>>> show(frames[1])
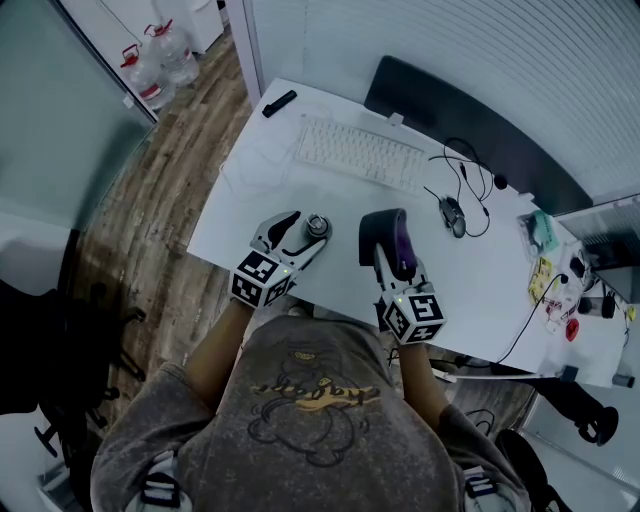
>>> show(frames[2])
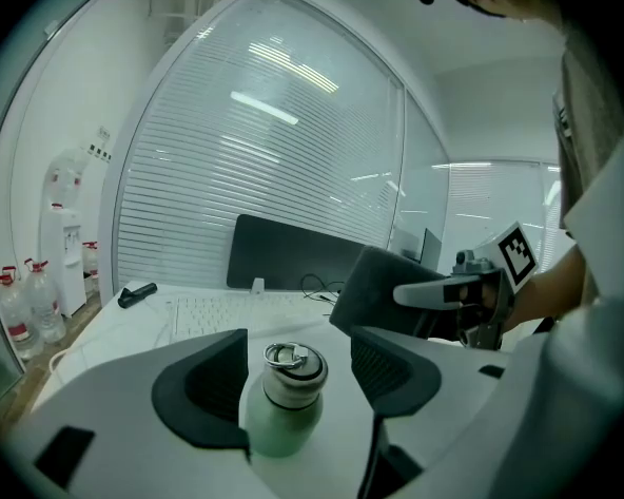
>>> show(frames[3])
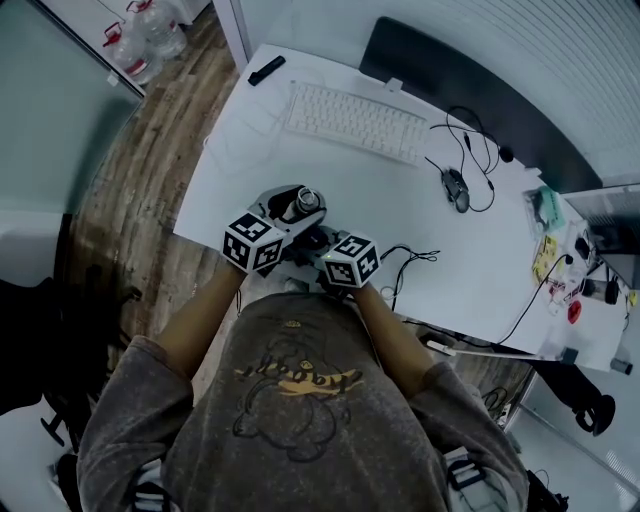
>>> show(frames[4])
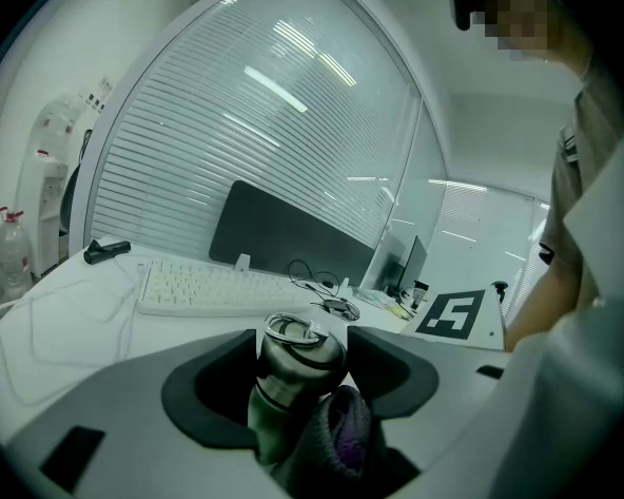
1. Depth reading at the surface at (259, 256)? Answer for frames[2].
50.3 cm
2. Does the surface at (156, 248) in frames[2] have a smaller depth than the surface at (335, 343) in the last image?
No
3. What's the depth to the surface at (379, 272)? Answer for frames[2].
19.5 cm
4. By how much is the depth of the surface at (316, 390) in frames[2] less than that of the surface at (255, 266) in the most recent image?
40.4 cm
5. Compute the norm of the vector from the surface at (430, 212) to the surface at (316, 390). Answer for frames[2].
170.1 cm
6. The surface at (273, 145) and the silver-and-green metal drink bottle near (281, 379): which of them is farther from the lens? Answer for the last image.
The surface at (273, 145)
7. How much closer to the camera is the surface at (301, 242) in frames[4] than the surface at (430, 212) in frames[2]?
72.3 cm
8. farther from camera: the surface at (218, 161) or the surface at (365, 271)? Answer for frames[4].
The surface at (365, 271)
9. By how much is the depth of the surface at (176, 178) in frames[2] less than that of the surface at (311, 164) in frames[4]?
19.6 cm
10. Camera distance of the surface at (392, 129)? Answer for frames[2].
84.7 cm
